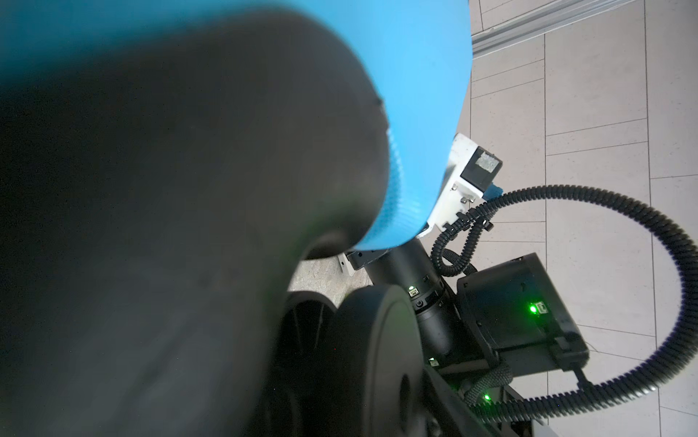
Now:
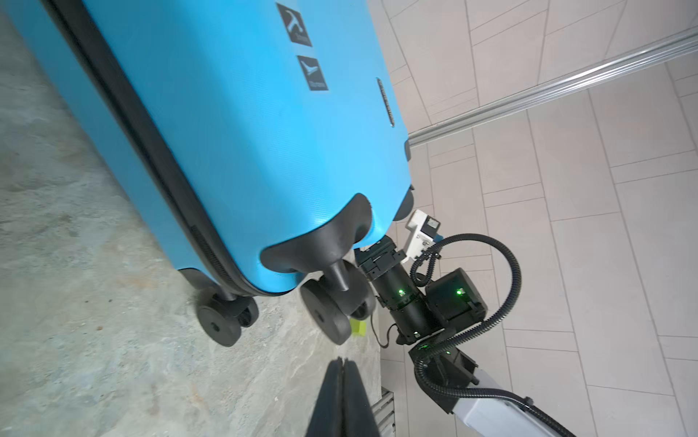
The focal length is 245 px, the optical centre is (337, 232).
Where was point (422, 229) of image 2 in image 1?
[464, 174]
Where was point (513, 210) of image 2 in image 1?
[591, 161]
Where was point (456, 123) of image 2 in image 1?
[520, 27]
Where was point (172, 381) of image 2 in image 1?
out of view
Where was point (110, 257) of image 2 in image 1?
out of view
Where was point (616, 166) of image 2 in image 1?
out of view
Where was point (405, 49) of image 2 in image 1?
out of view
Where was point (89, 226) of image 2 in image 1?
out of view
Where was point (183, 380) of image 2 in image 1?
out of view
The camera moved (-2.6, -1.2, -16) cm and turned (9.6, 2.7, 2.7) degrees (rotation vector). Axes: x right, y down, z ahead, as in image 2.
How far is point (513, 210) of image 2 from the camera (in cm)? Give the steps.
In image 1: (591, 161)
Lens distortion: small
With the camera's turn undone = (591, 161) rotated by (-9.6, -2.7, -2.7) degrees = (557, 195)
Parallax in x = 557 − 513 = 44 px
Pixels from centre = 557 − 337 = 220 px
Depth = (focal length × move right − pixels from centre × move ahead) / parallax = (245 × (-2.6) − 220 × (-16)) / 44 = (-637 − (-3520)) / 44 = 2883 / 44 = 65.5 cm
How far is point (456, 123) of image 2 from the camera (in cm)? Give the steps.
In image 1: (520, 27)
Lens distortion: small, but non-square pixels can throw off triangulation
Estimated depth ≈ 74.2 cm
